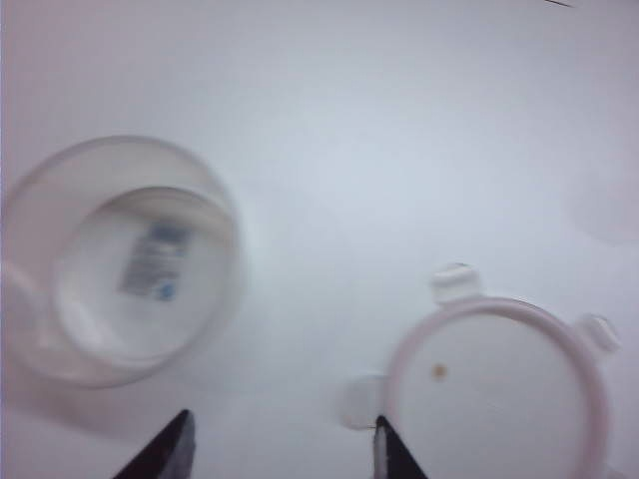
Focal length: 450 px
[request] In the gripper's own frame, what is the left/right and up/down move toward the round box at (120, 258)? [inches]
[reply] The gripper should go 5.9 inches left and 4.4 inches down.
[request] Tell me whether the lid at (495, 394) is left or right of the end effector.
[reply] Right for the lid at (495, 394).
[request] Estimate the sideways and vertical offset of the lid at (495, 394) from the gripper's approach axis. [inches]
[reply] In the gripper's own frame, pointing the fingers straight at the lid at (495, 394) calls for a shift of 5.0 inches right and 7.1 inches down.
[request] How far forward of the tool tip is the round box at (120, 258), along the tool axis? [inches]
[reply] 8.7 inches in the pointing direction.
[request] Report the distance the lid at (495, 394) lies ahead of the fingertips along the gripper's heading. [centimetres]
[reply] 15.7 centimetres forward.
